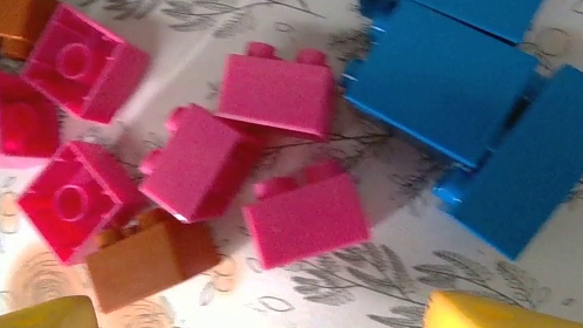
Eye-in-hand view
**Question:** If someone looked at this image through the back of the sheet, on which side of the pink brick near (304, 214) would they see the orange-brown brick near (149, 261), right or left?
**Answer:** right

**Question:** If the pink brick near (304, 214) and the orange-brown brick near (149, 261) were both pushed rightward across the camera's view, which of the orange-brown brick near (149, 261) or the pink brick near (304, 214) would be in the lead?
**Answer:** the pink brick

